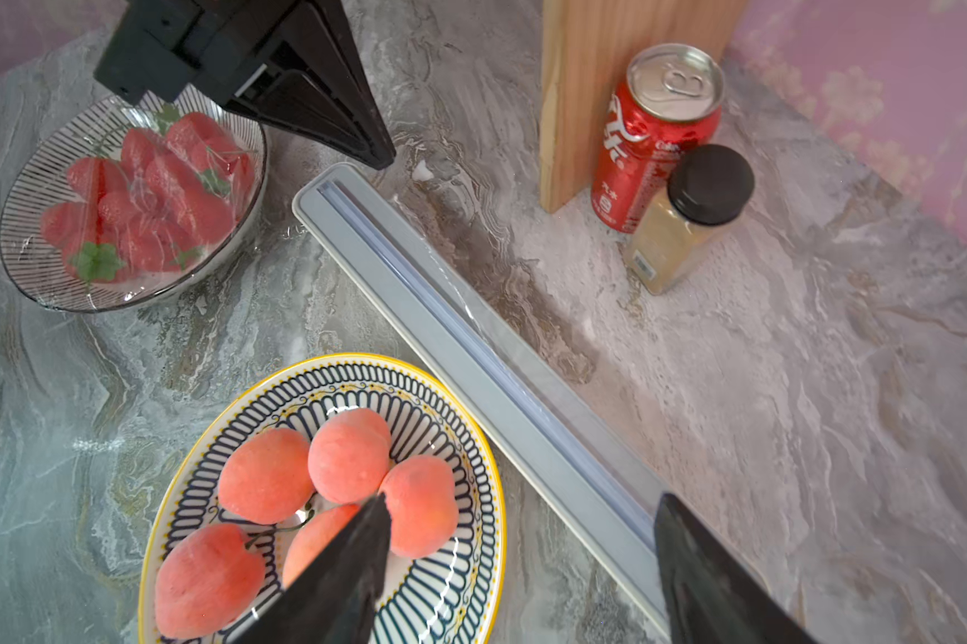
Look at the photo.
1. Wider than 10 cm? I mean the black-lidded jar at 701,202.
no
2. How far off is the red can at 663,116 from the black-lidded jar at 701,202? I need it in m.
0.049
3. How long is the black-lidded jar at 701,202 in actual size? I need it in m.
0.100
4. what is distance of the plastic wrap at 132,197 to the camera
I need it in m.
0.283
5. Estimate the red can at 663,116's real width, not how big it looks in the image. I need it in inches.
2.0
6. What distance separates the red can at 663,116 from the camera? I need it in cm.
20.6
